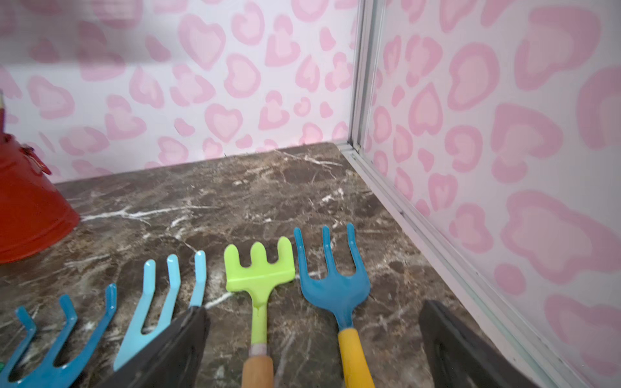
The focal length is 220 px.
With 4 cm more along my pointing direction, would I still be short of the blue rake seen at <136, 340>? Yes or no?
yes

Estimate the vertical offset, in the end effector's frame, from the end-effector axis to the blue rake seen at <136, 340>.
down by 10.2 cm

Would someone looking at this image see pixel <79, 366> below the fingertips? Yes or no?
yes

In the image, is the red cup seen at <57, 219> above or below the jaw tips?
above

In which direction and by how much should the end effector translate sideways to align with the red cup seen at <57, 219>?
left by 33.7 cm

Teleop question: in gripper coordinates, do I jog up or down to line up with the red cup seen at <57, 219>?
down

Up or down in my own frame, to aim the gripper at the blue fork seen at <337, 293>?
down

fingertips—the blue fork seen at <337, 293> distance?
12.8 cm

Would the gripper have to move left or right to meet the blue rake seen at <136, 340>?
left

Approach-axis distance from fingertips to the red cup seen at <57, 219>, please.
17.7 cm

